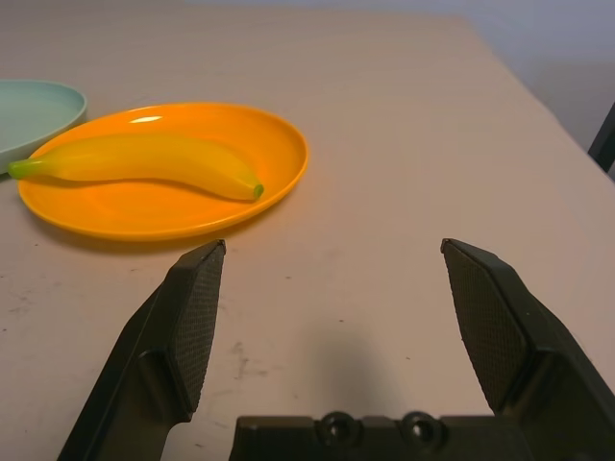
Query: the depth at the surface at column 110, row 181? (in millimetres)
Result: 279 millimetres
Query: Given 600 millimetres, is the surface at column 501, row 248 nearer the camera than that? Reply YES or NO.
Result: YES
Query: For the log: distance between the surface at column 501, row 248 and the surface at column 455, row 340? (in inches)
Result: 3.1 inches
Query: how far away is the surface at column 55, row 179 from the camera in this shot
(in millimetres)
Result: 268 millimetres
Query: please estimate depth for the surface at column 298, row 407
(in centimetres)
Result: 15.6 centimetres
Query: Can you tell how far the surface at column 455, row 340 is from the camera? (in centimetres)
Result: 18.6 centimetres
